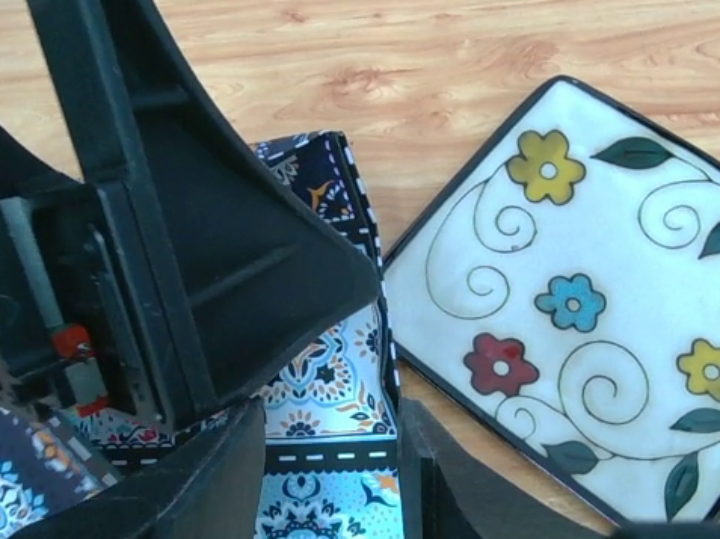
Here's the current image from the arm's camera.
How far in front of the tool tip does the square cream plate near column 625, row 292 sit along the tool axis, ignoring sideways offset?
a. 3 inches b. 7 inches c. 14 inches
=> b. 7 inches
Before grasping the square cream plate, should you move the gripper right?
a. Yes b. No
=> a. Yes
